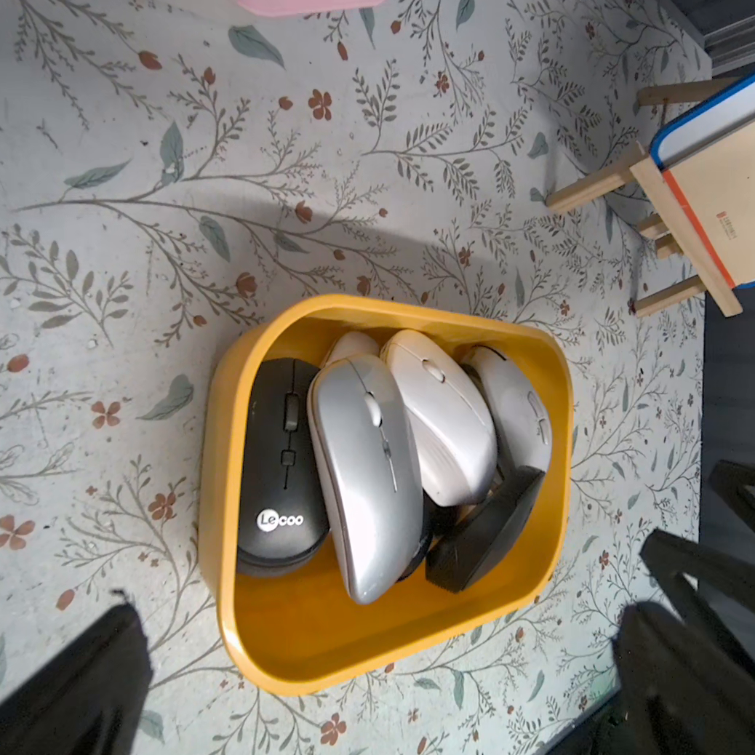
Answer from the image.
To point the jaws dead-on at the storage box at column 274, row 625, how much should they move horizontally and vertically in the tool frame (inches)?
Left 2.0 inches; down 5.3 inches
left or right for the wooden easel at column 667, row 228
Right
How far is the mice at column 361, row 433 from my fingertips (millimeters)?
123 millimeters
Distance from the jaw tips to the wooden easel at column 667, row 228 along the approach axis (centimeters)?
35.9 centimeters
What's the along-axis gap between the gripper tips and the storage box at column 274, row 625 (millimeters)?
97 millimeters
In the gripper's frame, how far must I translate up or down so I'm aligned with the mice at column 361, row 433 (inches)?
Down 1.6 inches
